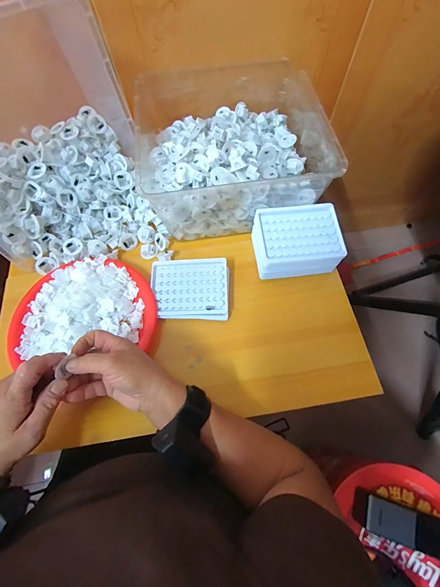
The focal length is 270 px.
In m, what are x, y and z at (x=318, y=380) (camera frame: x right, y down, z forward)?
(0.151, 0.132, 0.412)

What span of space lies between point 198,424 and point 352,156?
0.808 metres

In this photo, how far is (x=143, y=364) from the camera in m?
0.313

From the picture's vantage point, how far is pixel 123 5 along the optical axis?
41.0 centimetres

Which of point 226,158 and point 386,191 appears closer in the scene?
point 226,158

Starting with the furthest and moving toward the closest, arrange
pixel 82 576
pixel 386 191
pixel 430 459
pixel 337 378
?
pixel 386 191
pixel 430 459
pixel 337 378
pixel 82 576

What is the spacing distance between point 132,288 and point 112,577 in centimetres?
35.1

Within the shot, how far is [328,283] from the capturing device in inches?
18.57

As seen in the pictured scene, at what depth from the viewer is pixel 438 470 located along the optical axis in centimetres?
78.9

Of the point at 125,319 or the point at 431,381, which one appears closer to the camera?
the point at 125,319

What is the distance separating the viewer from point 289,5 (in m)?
0.447

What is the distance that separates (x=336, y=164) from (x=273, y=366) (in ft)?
1.042

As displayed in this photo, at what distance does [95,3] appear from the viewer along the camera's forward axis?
1.332 feet

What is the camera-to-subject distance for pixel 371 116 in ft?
2.156

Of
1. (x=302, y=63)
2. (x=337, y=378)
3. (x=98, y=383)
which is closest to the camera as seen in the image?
(x=98, y=383)

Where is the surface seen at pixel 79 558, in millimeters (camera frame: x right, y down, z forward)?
(-109, 207, 210)

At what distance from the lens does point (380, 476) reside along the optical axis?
0.485m

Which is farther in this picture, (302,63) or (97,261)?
(302,63)

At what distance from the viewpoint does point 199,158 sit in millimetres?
430

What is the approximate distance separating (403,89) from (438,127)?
0.188 metres

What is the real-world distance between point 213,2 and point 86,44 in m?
0.223

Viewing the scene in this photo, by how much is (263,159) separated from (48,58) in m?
0.432

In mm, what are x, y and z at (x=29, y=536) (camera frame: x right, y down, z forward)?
(-178, 228, 252)
